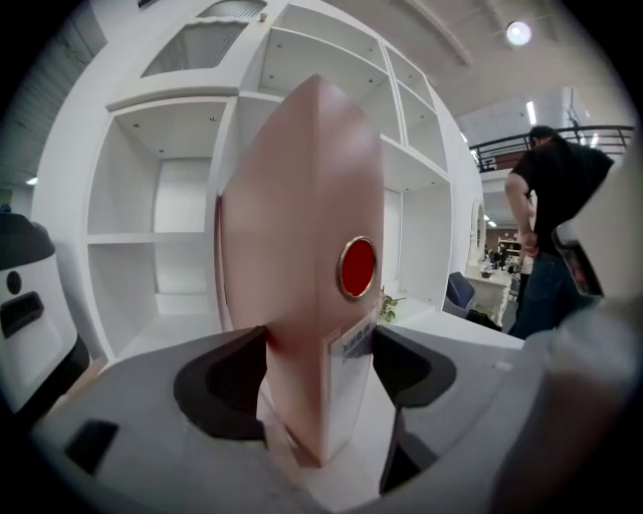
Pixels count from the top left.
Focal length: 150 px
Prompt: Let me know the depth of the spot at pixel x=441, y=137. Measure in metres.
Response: 0.421

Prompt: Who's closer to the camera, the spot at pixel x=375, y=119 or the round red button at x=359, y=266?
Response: round red button at x=359, y=266

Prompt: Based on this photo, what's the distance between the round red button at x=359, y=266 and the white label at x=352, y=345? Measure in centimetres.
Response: 3.6

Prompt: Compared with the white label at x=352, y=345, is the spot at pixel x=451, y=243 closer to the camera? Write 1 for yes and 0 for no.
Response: 0

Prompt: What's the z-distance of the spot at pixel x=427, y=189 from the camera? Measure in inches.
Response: 21.1

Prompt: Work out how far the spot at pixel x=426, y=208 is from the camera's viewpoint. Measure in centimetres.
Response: 55.1

